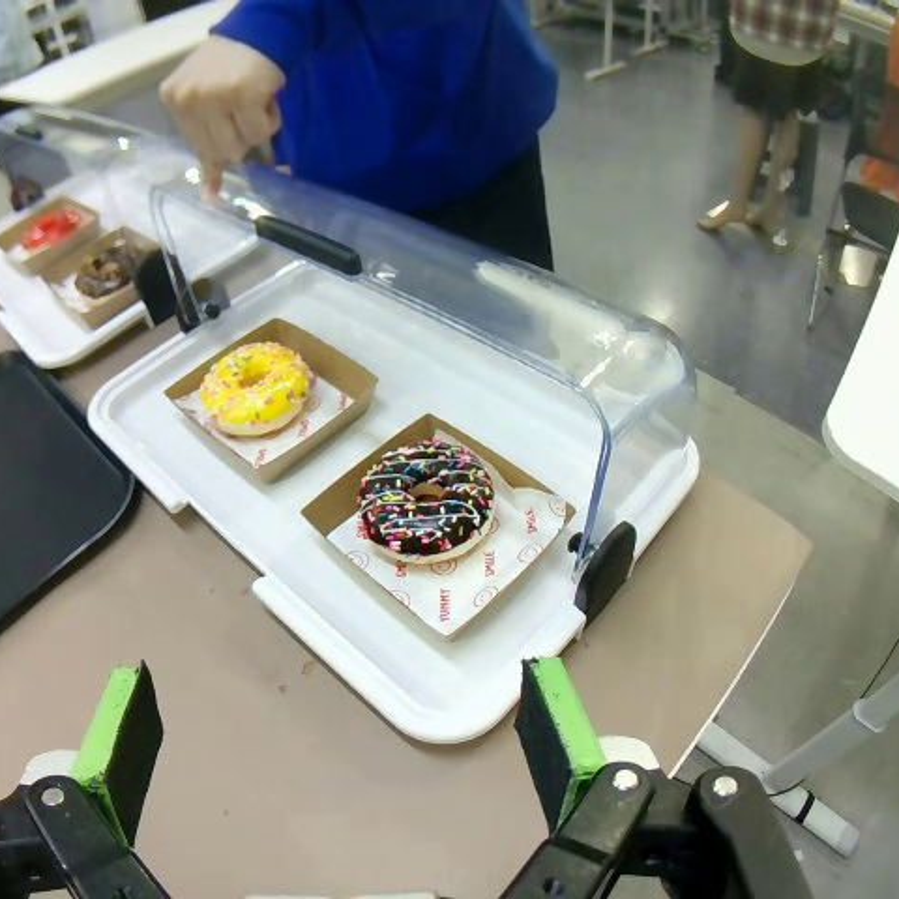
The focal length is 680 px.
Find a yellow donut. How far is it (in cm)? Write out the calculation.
Position in the image: (257, 388)
Edges: (213, 417), (302, 360)
Span in the image = √((302 - 213)² + (417 - 360)²) = 106 px
Physical span ≈ 8.7 cm
Depth = focal length · physical span / span in the image = 680 · 8.7 / 106 = 55.8 cm
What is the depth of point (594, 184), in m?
2.660
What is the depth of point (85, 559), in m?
0.502
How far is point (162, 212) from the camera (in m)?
0.528
